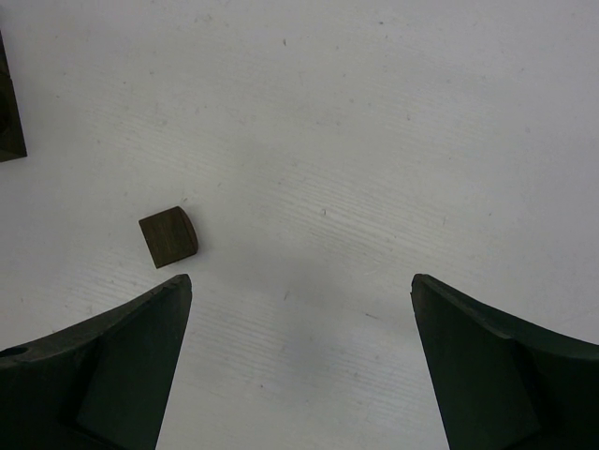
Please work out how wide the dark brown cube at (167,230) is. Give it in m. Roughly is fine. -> 0.03 meters.
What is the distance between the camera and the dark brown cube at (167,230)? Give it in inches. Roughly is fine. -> 10 inches.
